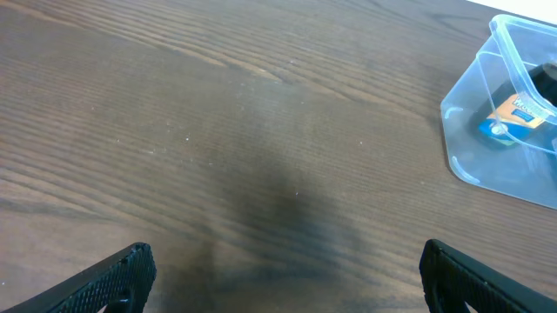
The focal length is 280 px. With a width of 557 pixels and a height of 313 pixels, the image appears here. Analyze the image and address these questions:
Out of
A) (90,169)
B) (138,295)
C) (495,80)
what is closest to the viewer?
(138,295)

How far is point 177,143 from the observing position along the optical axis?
0.237 metres

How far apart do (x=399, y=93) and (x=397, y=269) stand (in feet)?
0.662

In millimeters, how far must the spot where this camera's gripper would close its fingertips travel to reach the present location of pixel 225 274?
107

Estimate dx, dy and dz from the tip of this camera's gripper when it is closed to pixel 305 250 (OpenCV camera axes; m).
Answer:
(0.019, 0.034, 0.109)

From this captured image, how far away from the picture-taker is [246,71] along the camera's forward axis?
300 mm

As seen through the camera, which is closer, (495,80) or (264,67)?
(495,80)

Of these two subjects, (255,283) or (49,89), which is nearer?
(255,283)

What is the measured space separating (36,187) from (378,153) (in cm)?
27.5

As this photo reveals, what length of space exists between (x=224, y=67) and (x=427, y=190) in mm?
233

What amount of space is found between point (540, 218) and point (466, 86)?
5.50 inches

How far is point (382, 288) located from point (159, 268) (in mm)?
153

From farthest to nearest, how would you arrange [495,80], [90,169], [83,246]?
[495,80]
[90,169]
[83,246]

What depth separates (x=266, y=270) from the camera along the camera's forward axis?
0.631ft

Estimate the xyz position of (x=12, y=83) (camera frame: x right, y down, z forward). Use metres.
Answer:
(-0.231, -0.063, 0.242)

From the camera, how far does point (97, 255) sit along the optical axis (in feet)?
0.589

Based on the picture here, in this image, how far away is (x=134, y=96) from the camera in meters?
0.257

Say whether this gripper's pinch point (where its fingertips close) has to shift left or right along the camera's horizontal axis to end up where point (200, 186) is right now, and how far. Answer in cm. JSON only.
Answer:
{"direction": "left", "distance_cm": 6.1}

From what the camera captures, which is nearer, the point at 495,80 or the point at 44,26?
the point at 495,80

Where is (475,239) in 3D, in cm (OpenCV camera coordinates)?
(16.3, 6.9, 23.3)

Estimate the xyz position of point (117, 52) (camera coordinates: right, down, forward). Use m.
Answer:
(-0.165, -0.106, 0.285)

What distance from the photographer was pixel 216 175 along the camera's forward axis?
226 mm

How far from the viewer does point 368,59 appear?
351mm

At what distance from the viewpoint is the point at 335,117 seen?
0.285 meters

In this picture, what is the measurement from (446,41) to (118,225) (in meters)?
0.472

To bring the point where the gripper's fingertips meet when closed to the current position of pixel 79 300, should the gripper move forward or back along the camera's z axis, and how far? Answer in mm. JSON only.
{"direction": "back", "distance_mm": 30}

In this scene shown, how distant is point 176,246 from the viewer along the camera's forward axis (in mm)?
191
